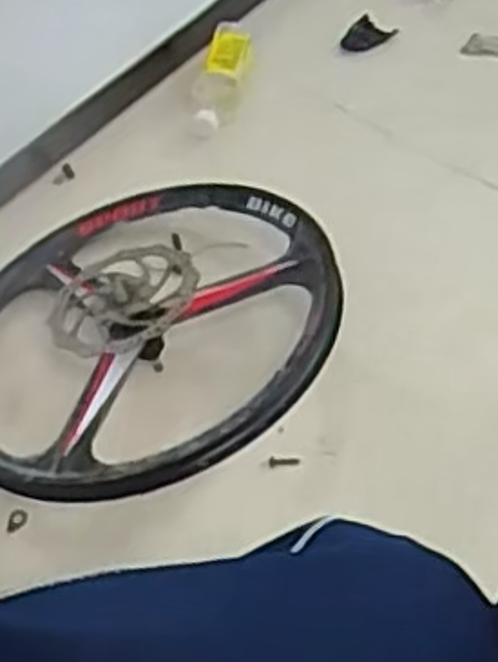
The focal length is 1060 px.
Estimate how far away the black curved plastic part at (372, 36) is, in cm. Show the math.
Endpoints: (339, 47), (398, 31)
Actual span ≈ 8.2 cm
Apparent span = sqrt((398 - 339)^2 + (47 - 31)^2) = 61 px
Depth = focal length * actual span / apparent span = 1060 * 8.2 / 61 = 142.5 cm
